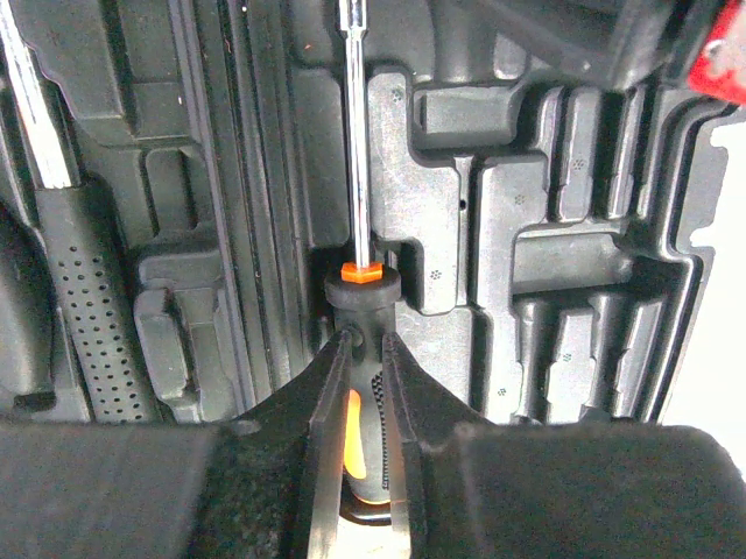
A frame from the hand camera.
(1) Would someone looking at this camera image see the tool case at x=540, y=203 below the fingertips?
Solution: no
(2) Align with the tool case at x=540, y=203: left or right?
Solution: right
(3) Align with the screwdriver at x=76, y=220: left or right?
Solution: left
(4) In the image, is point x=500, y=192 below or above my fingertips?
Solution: above
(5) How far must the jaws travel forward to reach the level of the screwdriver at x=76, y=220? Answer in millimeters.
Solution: 13mm
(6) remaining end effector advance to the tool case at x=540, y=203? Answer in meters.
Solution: 0.031m
